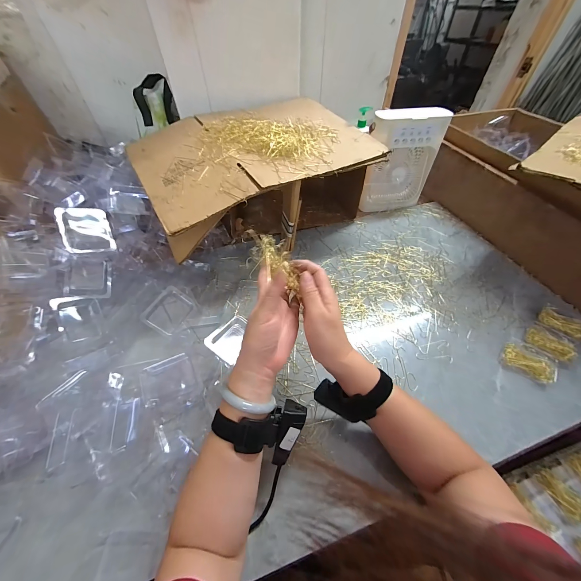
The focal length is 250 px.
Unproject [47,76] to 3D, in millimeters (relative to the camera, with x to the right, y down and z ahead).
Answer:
(-625, -550, 642)

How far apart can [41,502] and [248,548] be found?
0.289 meters

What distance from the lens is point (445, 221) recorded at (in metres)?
0.747

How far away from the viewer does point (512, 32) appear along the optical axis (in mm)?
1137

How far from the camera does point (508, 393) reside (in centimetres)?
42.3

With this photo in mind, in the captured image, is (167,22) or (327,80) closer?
(167,22)

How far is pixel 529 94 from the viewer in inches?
44.88

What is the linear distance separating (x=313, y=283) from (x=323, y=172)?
289mm

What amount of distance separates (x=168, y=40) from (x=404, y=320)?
81.0cm

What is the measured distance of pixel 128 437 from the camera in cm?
36.7

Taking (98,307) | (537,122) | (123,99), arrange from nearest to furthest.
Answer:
(98,307), (123,99), (537,122)

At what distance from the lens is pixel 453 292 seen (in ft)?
1.866

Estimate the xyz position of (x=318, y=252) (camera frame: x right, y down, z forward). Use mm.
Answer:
(73, -100, 662)

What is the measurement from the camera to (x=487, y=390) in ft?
1.407

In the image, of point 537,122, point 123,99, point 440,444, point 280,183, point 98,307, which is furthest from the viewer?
point 537,122

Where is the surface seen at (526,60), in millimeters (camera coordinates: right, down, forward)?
(1027, -1000, 1087)

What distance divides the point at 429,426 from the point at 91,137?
3.540 ft

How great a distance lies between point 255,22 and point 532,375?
0.945 meters

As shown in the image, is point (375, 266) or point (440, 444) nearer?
point (440, 444)

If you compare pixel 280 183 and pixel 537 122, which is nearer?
pixel 280 183

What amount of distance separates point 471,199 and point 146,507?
0.987 metres

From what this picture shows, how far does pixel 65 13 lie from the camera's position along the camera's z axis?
57.6 centimetres

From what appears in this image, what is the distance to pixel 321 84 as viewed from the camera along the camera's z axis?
837mm
